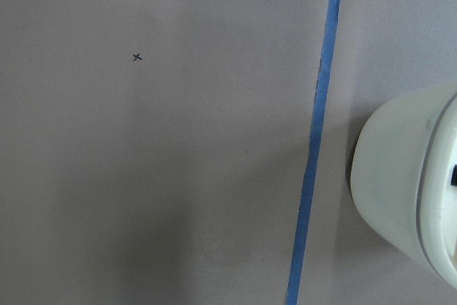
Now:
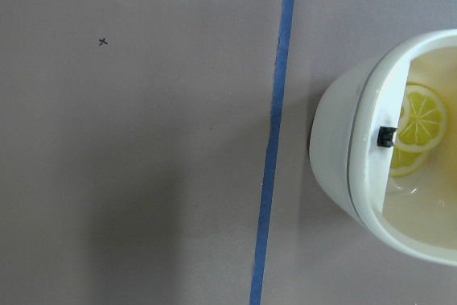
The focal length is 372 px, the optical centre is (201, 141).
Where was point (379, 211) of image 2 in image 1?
[452, 255]
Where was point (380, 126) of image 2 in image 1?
[454, 165]
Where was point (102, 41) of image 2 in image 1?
[136, 56]
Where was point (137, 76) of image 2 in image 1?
[172, 94]
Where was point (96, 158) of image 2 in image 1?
[124, 178]
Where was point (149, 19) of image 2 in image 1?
[186, 36]
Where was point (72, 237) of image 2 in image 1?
[95, 262]
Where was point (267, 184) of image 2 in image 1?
[303, 212]
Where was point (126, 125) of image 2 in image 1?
[158, 145]
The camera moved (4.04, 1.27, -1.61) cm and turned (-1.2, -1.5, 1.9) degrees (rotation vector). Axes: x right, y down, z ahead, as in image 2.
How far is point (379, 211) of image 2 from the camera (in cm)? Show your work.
In image 1: (452, 255)
Lens distortion: small
Without the rotation = (452, 255) rotated by (1.2, 1.5, -1.9) degrees = (468, 240)
Disparity in x = 468 − 379 = 89 px
Pixels from centre = 468 − 201 = 267 px
Depth = (focal length × move right − pixels from centre × move ahead) ÷ disparity = (372 × 4.04 − 267 × (-1.61)) ÷ 89 = (1502.88 − (-429.87)) ÷ 89 = 1932.75 ÷ 89 = 21.7 cm
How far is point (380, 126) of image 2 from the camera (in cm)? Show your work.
In image 1: (454, 165)
Lens distortion: small
Without the rotation = (454, 165) rotated by (1.2, 1.5, -1.9) degrees = (469, 149)
Disparity in x = 469 − 380 = 89 px
Pixels from centre = 469 − 201 = 268 px
Depth = (focal length × move right − pixels from centre × move ahead) ÷ disparity = (372 × 4.04 − 268 × (-1.61)) ÷ 89 = (1502.88 − (-431.48)) ÷ 89 = 1934.36 ÷ 89 = 21.7 cm
